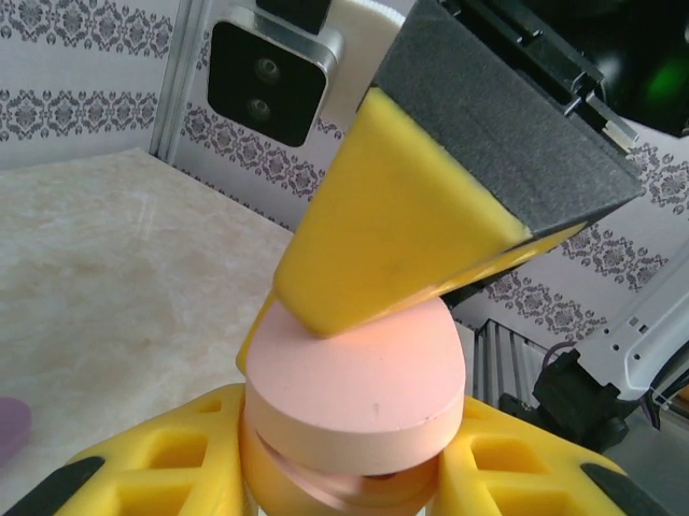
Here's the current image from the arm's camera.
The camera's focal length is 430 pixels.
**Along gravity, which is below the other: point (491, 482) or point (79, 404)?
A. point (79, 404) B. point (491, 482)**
A

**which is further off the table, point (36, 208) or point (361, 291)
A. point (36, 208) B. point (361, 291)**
B

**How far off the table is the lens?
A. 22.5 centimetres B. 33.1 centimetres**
B

